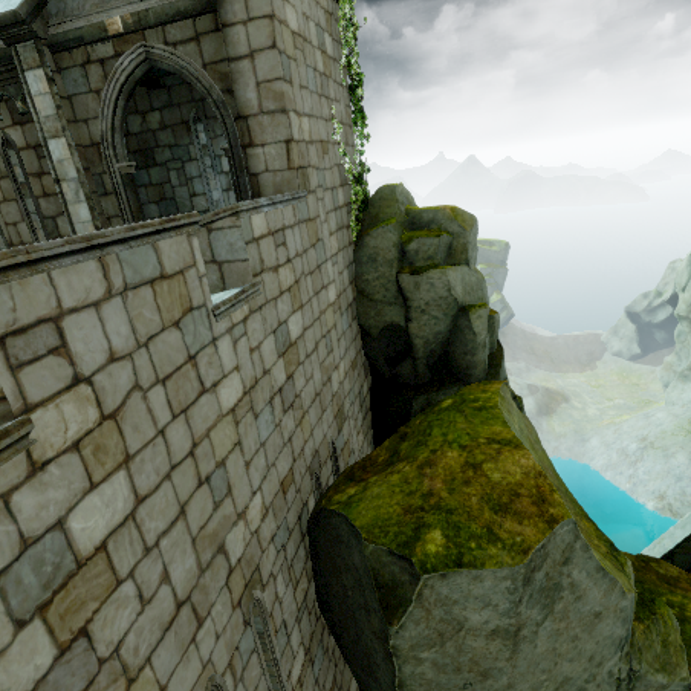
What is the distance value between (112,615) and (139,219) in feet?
21.9

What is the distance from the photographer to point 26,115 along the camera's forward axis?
324 inches

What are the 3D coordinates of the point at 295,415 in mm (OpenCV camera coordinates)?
(-667, 949, 6457)

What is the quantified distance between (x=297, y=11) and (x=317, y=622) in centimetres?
886

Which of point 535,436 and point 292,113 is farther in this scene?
point 535,436

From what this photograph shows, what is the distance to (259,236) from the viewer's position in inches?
225

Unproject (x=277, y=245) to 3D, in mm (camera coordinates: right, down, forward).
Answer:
(-856, -1223, 6203)

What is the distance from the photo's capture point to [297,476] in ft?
21.0

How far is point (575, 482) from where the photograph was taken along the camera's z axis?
65.6 metres

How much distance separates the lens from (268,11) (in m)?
6.40

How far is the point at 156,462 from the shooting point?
364cm

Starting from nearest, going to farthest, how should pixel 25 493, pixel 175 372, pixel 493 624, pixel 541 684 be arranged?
pixel 25 493 → pixel 175 372 → pixel 493 624 → pixel 541 684

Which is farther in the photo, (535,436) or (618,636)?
(535,436)

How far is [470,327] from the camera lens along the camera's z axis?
30.7 feet

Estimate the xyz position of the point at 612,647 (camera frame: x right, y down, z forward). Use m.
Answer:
(3.19, 3.63, 5.64)

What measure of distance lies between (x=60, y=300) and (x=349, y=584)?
4422 millimetres

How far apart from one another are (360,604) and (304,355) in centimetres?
330

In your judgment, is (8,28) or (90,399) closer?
(90,399)

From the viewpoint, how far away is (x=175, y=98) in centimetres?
1065

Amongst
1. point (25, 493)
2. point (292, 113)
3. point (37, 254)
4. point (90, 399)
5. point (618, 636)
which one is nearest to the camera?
point (25, 493)

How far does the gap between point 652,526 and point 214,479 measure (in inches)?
2587

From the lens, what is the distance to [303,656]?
20.5ft

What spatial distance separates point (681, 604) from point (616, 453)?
65312 millimetres
